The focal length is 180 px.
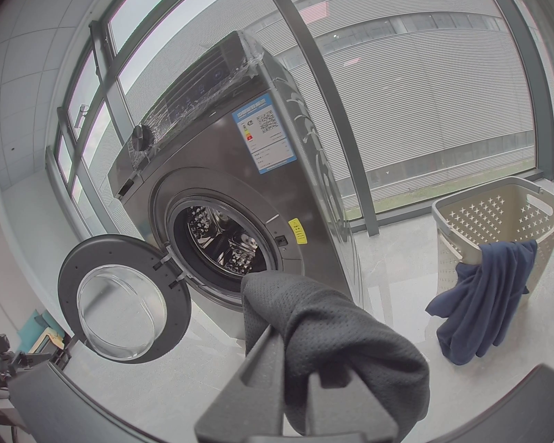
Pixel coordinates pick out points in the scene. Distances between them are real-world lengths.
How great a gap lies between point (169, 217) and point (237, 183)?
243 millimetres

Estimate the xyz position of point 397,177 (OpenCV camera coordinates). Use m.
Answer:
(0.701, -0.266, 0.897)

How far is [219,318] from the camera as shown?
643 millimetres

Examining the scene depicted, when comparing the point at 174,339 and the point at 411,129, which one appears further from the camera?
the point at 411,129

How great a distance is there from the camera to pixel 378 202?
1.005 meters

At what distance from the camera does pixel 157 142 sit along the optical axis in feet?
1.033

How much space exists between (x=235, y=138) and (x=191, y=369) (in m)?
0.970

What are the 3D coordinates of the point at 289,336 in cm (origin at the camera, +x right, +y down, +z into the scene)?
(0.5, 5.0, 7.0)

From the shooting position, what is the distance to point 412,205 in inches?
36.14

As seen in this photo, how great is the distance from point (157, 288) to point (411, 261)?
98.3 cm

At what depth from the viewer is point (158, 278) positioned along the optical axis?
479 millimetres

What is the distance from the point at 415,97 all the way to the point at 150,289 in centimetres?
140.1

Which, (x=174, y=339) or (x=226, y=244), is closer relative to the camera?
(x=174, y=339)

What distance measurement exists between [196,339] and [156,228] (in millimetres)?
705

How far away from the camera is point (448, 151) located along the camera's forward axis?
716mm

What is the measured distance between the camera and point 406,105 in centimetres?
69.2

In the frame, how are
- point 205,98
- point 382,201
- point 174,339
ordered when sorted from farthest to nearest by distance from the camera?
point 382,201
point 174,339
point 205,98

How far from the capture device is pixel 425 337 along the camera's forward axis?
1.243 feet

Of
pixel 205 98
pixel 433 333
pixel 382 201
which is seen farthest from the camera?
pixel 382 201

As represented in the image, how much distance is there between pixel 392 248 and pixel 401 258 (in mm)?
86

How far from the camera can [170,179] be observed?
36.6 cm

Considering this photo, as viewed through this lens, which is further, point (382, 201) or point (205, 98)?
point (382, 201)

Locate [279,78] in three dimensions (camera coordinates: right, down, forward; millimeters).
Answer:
(0, -261, 274)
